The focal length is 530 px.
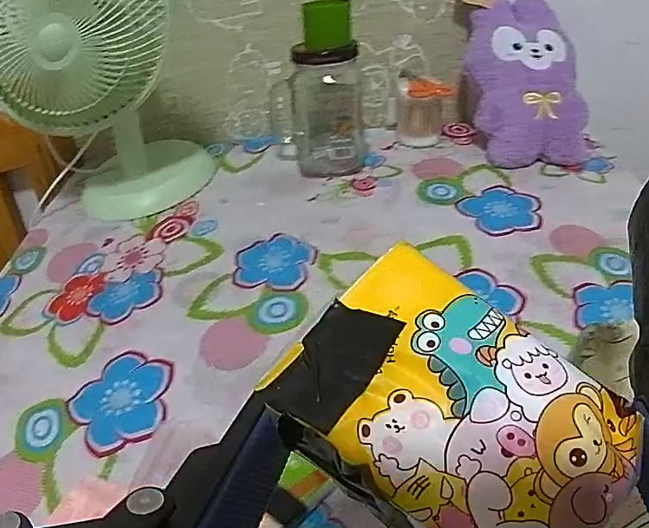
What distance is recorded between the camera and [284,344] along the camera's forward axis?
0.375m

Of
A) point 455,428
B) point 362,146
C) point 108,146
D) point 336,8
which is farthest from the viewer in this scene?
point 108,146

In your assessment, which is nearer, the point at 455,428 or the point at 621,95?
the point at 455,428

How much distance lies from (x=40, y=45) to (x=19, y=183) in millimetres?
391

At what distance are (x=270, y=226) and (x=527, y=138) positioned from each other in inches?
11.30

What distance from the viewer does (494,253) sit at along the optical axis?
432 mm

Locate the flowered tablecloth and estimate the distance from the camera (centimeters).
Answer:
(173, 343), 39.1 centimeters

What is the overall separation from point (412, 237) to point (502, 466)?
1.259 feet

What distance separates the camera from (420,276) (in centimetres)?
11.6

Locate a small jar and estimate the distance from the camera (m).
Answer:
[420, 114], 0.596 m

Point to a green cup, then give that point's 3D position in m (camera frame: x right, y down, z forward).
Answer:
[327, 25], at (-0.006, -0.234, 0.494)

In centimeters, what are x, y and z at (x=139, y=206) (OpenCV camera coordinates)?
(-20.3, -5.9, 55.4)

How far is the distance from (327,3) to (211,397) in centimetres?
38.3

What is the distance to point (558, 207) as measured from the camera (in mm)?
479

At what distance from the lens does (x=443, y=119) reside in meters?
0.669

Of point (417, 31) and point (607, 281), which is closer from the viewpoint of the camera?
point (607, 281)

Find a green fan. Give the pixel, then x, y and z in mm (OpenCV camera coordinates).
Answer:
(78, 57), at (-229, -176, 416)

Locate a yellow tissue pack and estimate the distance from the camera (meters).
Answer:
(485,430), 0.093 meters

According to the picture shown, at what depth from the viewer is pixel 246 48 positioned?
63.3cm

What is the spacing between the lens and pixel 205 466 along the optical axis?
0.090 meters

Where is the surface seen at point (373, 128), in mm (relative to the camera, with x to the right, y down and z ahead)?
(59, -175, 678)

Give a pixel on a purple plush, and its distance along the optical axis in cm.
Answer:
[528, 83], 52.8 cm

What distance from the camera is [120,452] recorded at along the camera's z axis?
0.312 metres
